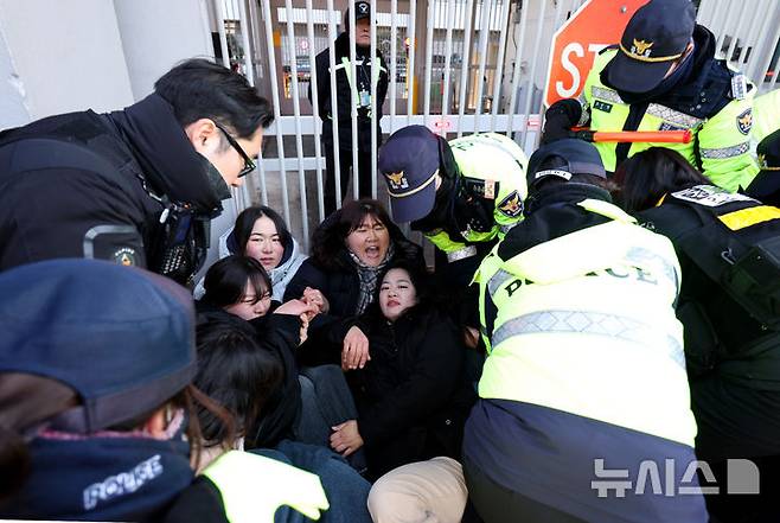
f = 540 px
- Determine the physical width of the black baseball cap at (410, 171). Measure in centimetres. Roughly is fine. Reply in plain English.
- About 15 cm.
- Tell which is farther away: the seated woman protester at (407, 380) or the black scarf at (168, 155). Reply in plain English.
- The seated woman protester is farther.
- How distant is the seated woman protester at (407, 380) from the black baseball cap at (410, 171) in centimetres? Roughly is fine. Reply in plain English.
- My estimate is 56 cm.
- Checking: how far is the police radio at (180, 242) from the black-rimmed eyeglasses at (240, 151) in centimetres? Roughly is fine. Reply in plain English.
- Approximately 21 cm.
